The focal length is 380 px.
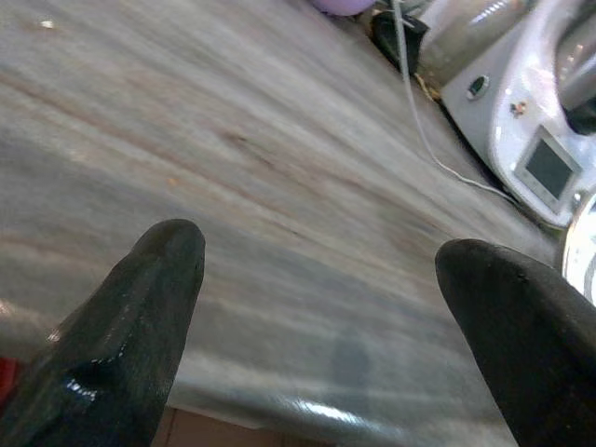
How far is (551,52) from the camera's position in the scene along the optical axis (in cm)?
50.2

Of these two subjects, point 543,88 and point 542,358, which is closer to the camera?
point 542,358

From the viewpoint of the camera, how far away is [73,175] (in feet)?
0.36

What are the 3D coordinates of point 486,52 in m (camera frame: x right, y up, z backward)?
(0.290, 0.265, -0.595)

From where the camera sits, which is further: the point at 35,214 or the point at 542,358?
the point at 35,214

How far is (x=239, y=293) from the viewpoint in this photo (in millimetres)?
124

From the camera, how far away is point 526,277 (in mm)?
73

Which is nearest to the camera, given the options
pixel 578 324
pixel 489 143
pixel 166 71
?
pixel 578 324

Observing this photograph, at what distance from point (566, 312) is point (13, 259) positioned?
0.11m

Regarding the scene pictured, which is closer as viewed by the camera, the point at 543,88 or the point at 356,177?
the point at 356,177

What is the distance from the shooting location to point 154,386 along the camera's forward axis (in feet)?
0.23

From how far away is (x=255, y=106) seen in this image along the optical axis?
20.2cm

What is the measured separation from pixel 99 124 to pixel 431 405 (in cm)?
16.1

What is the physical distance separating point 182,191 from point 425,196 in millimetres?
210

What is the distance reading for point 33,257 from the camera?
0.295 ft

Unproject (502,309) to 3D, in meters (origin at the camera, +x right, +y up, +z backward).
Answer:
(0.041, -0.018, -0.077)

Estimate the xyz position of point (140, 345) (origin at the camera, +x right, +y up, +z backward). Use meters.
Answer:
(-0.027, -0.021, -0.063)

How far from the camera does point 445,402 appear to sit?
156 millimetres

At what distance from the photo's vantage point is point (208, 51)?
0.20 meters

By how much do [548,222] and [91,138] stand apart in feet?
1.89

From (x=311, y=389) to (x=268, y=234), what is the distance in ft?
0.19

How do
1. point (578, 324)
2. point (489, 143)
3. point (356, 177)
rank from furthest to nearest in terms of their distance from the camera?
point (489, 143), point (356, 177), point (578, 324)

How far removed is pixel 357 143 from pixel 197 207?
153 mm
